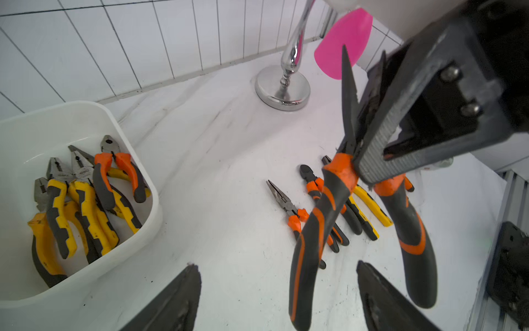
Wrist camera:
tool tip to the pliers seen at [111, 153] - 33cm
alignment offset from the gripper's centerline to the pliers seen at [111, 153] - left 26cm; down 3cm
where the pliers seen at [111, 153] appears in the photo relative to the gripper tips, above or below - above
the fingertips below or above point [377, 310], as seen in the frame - above
